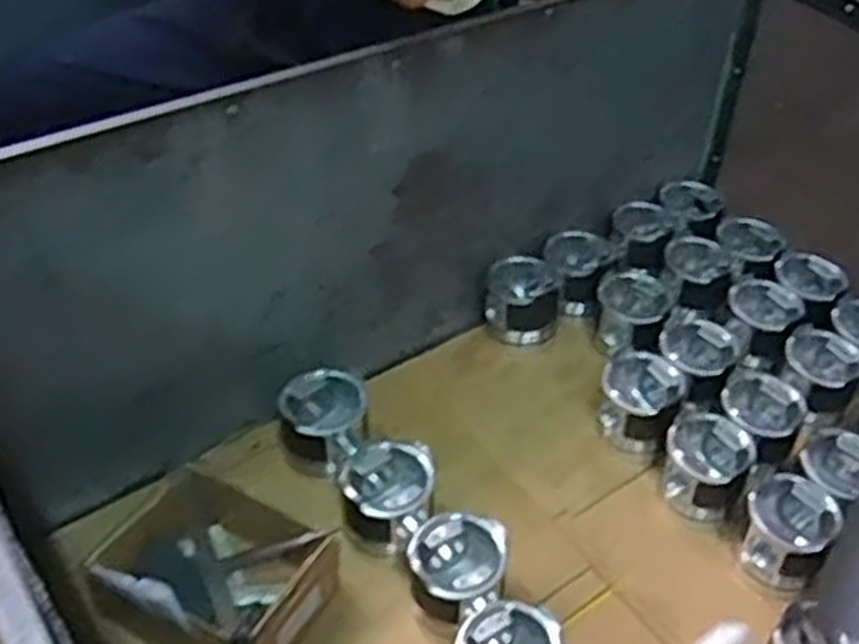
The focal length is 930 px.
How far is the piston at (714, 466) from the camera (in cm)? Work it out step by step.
Endpoints: (709, 411), (709, 525)
Actual size ~ 13.2 cm
Apparent size = 525 - 411 = 114 px
Depth = focal length * actual size / apparent size = 930 * 13.2 / 114 = 107.7 cm
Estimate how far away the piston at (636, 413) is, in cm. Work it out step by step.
Endpoints: (661, 356), (617, 448)
Actual size ~ 12.6 cm
Apparent size = sqrt((661 - 617)**2 + (448 - 356)**2) = 102 px
Depth = focal length * actual size / apparent size = 930 * 12.6 / 102 = 114.9 cm
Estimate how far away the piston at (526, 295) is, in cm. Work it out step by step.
Endpoints: (521, 255), (521, 347)
Actual size ~ 12.4 cm
Apparent size = 347 - 255 = 92 px
Depth = focal length * actual size / apparent size = 930 * 12.4 / 92 = 125.3 cm
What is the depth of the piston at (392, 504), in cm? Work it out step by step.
Endpoints: (386, 439), (386, 554)
Actual size ~ 12.7 cm
Apparent size = 554 - 439 = 115 px
Depth = focal length * actual size / apparent size = 930 * 12.7 / 115 = 102.7 cm
